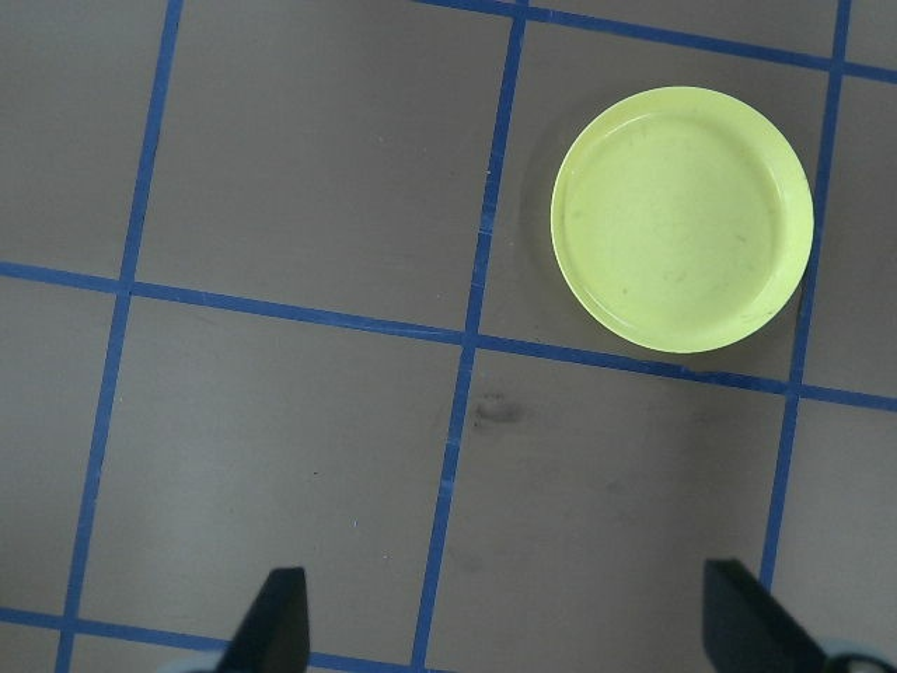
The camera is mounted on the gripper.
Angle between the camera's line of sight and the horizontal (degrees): 89°
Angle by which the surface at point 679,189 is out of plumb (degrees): 89°
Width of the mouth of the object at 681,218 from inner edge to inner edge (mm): 173 mm
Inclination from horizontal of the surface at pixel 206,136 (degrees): 0°
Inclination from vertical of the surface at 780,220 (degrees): 64°
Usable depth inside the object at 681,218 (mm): 14 mm
